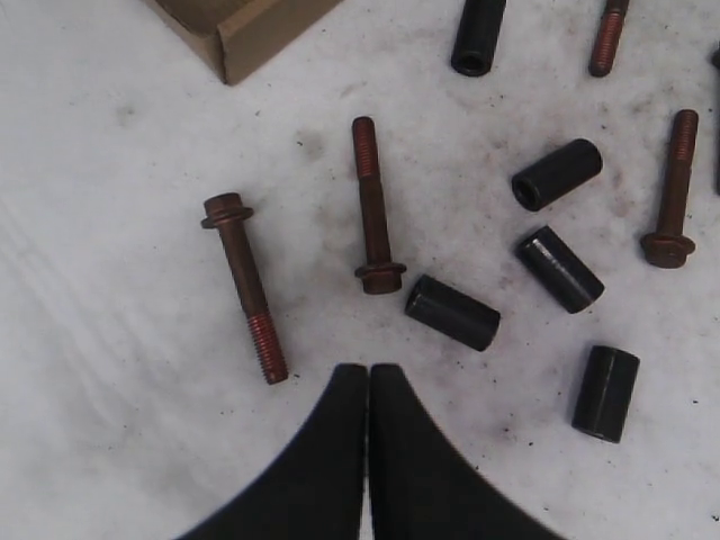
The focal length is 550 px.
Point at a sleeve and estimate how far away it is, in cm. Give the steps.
Pixel: (452, 313)
Edges: (411, 292), (496, 334)
Apparent size = sqrt((496 - 411)**2 + (334 - 292)**2) = 95 px
True size ~ 3.6 cm
Distance = focal length * true size / apparent size = 550 * 3.6 / 95 = 20.8 cm
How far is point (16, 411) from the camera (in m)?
0.202
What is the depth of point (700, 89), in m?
0.261
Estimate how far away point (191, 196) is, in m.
0.224
